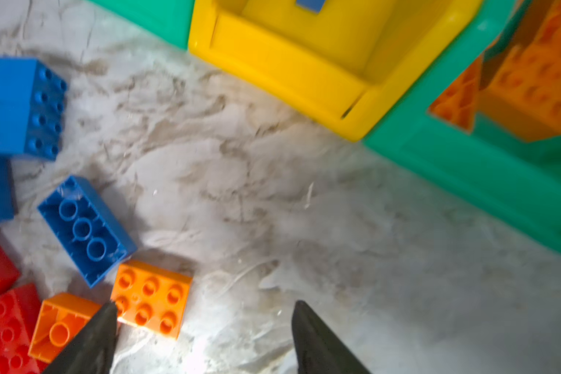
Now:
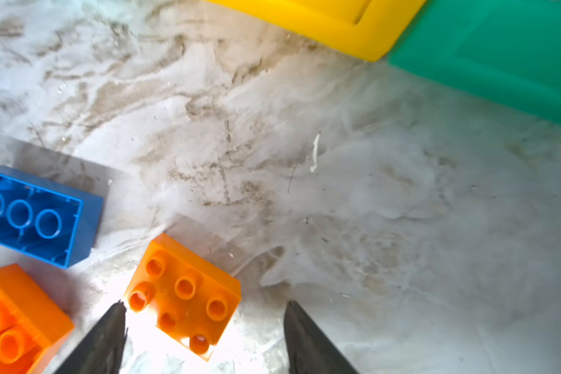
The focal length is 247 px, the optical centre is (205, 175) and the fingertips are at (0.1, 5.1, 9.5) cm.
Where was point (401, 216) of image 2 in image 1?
[366, 250]
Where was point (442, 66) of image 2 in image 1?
[391, 155]
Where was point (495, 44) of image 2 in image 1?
[422, 147]
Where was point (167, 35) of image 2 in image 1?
[213, 94]
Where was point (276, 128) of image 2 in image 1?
[283, 173]
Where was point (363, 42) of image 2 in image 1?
[347, 129]
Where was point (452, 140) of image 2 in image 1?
[405, 202]
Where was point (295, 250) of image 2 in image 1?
[287, 264]
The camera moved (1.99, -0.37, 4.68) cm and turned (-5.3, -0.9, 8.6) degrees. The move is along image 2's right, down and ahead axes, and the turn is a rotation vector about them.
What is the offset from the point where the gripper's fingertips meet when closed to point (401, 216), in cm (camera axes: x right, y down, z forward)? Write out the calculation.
In image 1: (366, 250)
Lens distortion: small
Without the rotation = (366, 250) rotated by (5.3, 0.9, -8.6) degrees = (376, 202)
Parallax in x = 376 - 401 = -25 px
Pixels from centre = 376 - 205 = 171 px
Depth = (focal length * move right - pixels from centre * move ahead) / parallax = (247 * 1.99 - 171 * 4.68) / (-25) = (491.53 - 800.28) / (-25) = -308.75 / (-25) = 12.3 cm
Right of the camera = (x - centre x) * depth / focal length = (401 - 205) * 12.3 / 247 = 9.8 cm
Down from the camera = (y - centre y) * depth / focal length = (216 - 175) * 12.3 / 247 = 2.0 cm
From the fingertips = (right, down, depth) - fingertips = (9.8, 2.0, 12.3) - (0.1, 5.1, 9.5) = (9.7, -3.1, 2.8) cm
Is that point where the fingertips would close? no
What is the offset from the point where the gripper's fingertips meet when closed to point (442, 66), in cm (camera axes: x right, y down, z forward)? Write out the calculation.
In image 1: (391, 155)
Lens distortion: small
Without the rotation = (391, 155) rotated by (5.3, 0.9, -8.6) degrees = (393, 103)
Parallax in x = 393 - 442 = -49 px
Pixels from centre = 393 - 205 = 188 px
Depth = (focal length * move right - pixels from centre * move ahead) / parallax = (247 * 1.99 - 188 * 4.68) / (-49) = (491.53 - 879.84) / (-49) = -388.31 / (-49) = 7.9 cm
Right of the camera ≈ 7.6 cm
Down from the camera ≈ -3.3 cm
From the fingertips = (right, down, depth) - fingertips = (7.6, -3.3, 7.9) - (0.1, 5.1, 9.5) = (7.5, -8.4, -1.6) cm
Is that point where the fingertips would close? no
